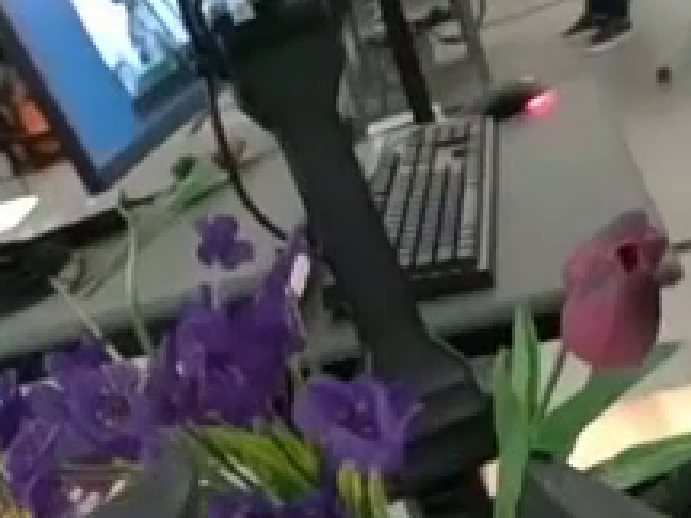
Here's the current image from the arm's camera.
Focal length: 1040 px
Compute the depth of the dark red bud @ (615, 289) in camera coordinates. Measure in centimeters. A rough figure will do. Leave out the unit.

36

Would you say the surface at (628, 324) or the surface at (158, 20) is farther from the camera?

surface at (158, 20)

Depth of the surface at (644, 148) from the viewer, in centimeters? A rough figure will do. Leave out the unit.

360

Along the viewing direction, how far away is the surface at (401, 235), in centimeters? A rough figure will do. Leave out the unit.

106

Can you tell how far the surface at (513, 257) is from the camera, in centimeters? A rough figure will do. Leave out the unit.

97

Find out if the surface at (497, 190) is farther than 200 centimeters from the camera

no

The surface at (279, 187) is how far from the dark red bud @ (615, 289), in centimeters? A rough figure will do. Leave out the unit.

81

